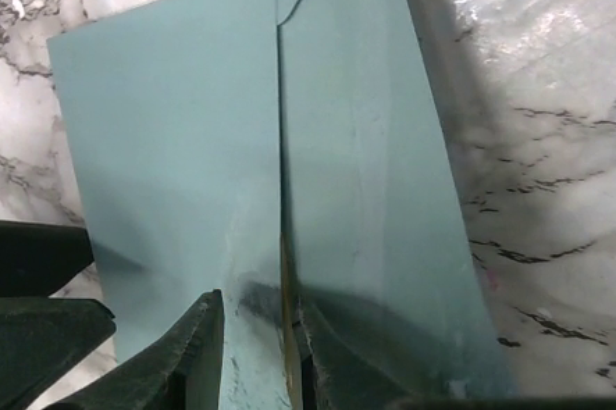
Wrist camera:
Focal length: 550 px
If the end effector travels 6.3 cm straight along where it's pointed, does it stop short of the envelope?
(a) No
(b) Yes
a
